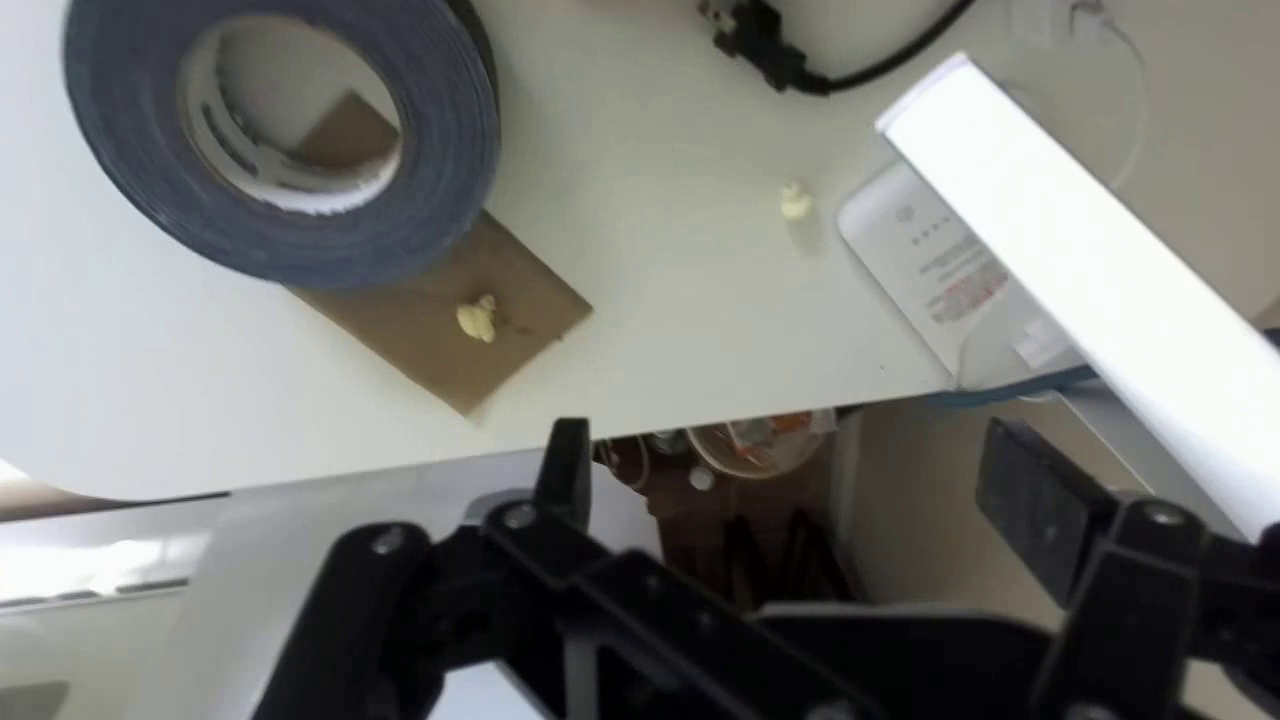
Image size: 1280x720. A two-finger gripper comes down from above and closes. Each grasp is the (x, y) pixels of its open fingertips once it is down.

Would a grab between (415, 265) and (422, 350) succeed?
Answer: No

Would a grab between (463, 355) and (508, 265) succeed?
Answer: Yes

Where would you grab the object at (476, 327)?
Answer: [[435, 309], [514, 318]]

